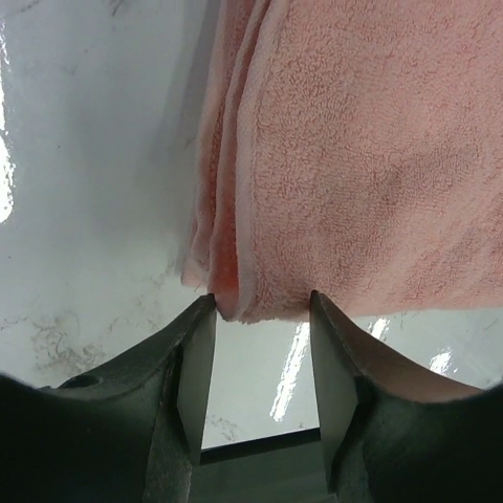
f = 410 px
Operator: What forward distance along the gripper's axis separates the fingertips from the pink towel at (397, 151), in centimeters? A rough figure will do. Digits only.
Robot: 5
Operator: In the left-right direction, how far is the pink towel from the fingers, in centimeters? A rough figure will do.
Robot: right: 5
